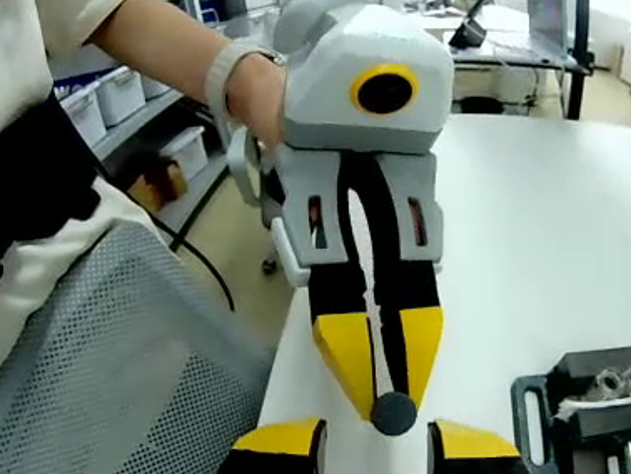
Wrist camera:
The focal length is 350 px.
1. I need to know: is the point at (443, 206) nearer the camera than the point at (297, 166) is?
no
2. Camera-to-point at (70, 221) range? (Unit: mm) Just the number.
194
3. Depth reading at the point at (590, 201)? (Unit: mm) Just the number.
344
